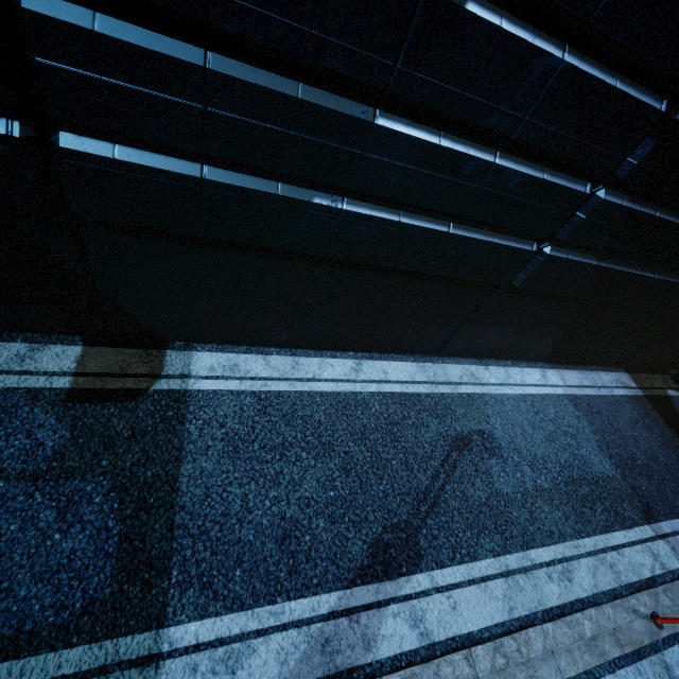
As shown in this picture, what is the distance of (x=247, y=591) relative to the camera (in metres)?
3.90

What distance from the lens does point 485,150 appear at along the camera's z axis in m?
3.71

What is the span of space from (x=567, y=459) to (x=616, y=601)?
226 cm

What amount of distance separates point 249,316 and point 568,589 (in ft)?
21.1

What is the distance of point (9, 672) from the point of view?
3.01 meters

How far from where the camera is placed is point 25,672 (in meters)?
3.04

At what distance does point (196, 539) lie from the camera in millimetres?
4039

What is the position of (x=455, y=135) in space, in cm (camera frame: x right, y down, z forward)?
(123, -216, 360)

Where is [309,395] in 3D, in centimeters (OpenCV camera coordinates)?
(-51, 95, 577)

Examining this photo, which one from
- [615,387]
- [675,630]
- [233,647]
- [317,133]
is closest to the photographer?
[317,133]

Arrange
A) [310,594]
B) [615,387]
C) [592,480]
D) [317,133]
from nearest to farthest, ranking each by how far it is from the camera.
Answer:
1. [317,133]
2. [310,594]
3. [592,480]
4. [615,387]

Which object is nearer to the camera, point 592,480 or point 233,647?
point 233,647

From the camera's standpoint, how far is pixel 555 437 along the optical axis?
23.2ft

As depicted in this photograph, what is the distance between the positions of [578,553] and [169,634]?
6.08 m

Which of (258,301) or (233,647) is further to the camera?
(258,301)

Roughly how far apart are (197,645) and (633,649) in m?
6.01

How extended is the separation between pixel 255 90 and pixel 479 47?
1.95 metres

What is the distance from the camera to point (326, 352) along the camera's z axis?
21.2 ft

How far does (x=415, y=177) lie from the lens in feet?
12.3

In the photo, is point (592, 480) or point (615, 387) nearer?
point (592, 480)

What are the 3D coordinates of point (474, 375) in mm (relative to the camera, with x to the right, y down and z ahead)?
(2974, 781, 7465)

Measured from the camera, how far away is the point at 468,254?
4820 mm

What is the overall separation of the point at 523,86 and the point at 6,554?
6.88 meters
